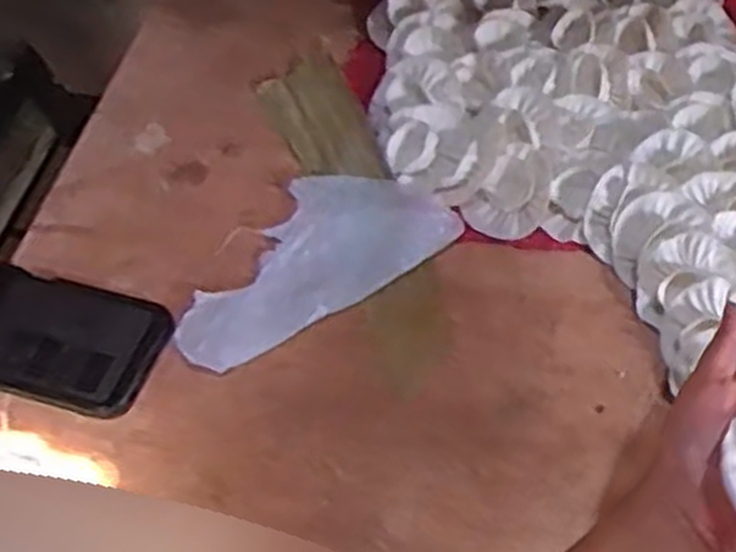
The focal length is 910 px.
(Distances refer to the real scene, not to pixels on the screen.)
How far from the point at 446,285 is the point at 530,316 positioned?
0.211 ft

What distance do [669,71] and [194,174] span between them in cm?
37.1

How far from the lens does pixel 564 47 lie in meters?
0.72

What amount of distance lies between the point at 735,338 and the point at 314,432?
0.922 feet

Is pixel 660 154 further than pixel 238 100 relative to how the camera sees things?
No

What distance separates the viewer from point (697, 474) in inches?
16.53

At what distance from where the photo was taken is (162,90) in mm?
787

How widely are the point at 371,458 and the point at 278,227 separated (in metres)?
0.19

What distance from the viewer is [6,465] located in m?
0.64

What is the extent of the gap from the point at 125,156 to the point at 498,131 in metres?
0.28

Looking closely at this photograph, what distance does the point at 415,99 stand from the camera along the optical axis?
0.71 meters

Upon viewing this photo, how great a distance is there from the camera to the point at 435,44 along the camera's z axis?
2.428 ft

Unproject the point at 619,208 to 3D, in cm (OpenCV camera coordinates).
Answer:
(17.8, -4.8, 62.5)

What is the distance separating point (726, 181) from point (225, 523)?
398 millimetres

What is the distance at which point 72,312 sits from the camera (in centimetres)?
67.7

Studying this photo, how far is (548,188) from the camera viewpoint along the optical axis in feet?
2.15

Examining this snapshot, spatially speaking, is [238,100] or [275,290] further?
[238,100]

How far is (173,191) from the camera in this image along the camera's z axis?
739 mm

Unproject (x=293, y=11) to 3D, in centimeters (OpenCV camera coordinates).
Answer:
(-5.5, -22.3, 80.7)

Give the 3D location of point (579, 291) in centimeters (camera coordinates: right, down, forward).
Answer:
(14.9, 1.1, 62.9)
